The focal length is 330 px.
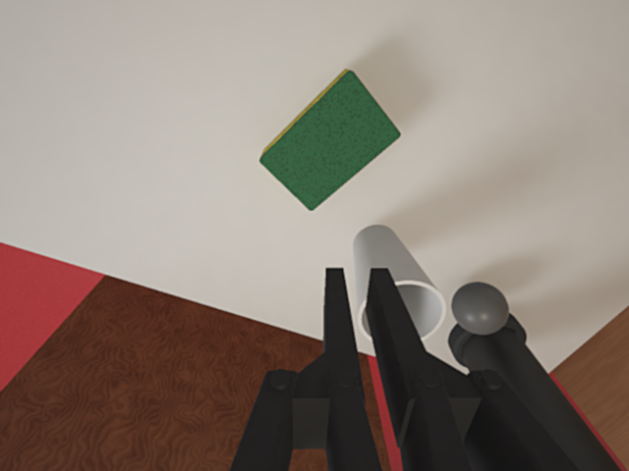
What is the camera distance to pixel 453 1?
246mm

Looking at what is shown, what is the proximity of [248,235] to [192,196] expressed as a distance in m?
0.07

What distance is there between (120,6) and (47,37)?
6.4 centimetres

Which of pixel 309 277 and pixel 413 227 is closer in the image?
pixel 413 227

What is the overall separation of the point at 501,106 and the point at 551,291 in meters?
0.24

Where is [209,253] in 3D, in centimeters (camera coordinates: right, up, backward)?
(-11.2, -1.9, -34.9)

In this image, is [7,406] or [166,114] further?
[7,406]

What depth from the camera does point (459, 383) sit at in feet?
0.26

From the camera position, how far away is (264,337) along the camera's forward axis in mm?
859

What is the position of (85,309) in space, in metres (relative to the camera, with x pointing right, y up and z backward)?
(-0.498, -0.161, -0.708)

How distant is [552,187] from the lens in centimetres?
32.2

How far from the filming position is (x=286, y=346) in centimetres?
86.3

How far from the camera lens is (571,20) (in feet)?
0.83

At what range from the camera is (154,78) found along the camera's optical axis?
0.872 feet

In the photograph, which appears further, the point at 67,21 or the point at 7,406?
the point at 7,406

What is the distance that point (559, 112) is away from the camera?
0.29m

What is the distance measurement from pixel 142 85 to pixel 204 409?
1.975 feet
